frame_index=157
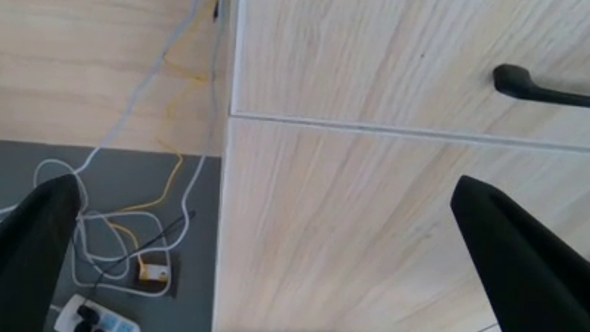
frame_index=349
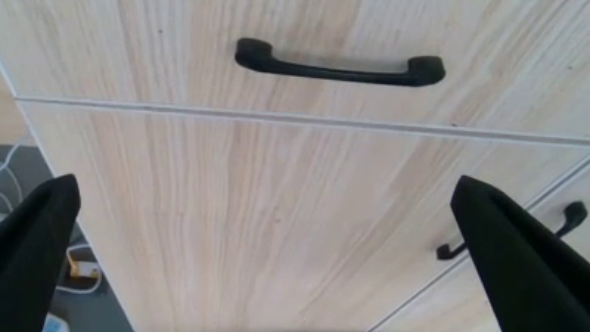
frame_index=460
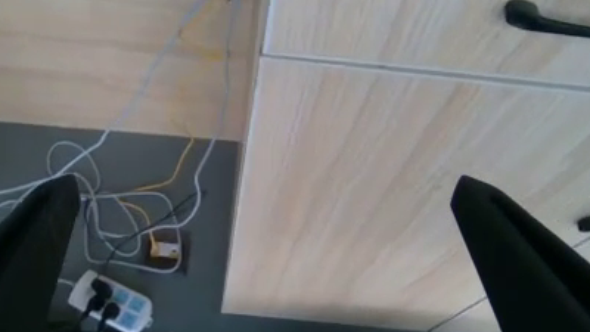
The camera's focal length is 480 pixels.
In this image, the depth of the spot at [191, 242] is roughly 104.0 centimetres.
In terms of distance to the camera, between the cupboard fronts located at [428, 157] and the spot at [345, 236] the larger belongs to the spot at [345, 236].
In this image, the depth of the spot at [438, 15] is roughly 35.6 centimetres.
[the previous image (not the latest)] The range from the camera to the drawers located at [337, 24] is 28.3 centimetres.
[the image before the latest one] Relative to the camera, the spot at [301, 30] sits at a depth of 28.6 centimetres.
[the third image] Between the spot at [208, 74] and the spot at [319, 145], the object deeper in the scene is the spot at [208, 74].
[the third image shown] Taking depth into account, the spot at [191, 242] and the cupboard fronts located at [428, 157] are 66.8 centimetres apart.
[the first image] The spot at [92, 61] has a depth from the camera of 89.4 centimetres.
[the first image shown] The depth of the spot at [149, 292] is 96.8 centimetres.
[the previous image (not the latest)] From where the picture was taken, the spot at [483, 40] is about 29.6 centimetres away.
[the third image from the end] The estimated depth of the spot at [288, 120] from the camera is 34.9 centimetres.
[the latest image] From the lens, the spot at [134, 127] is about 112.3 centimetres away.
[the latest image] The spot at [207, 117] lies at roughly 109.6 centimetres from the camera.
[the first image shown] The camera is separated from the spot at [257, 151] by 38.3 centimetres.
